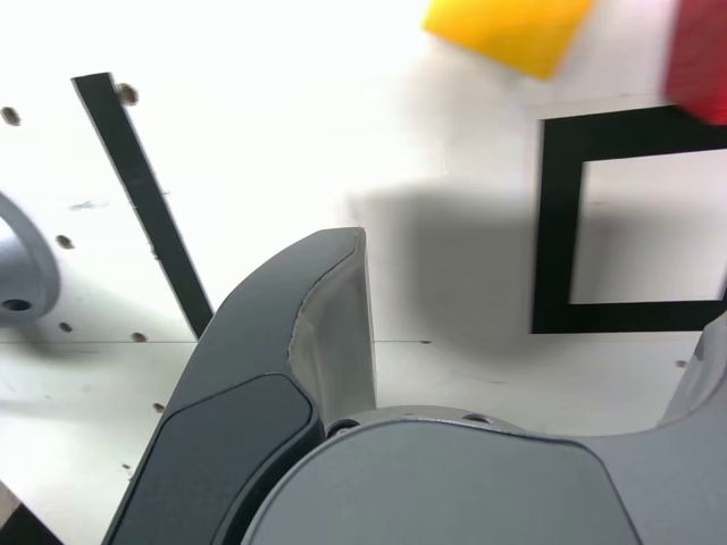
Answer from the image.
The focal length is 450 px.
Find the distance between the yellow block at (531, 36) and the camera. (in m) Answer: 0.119
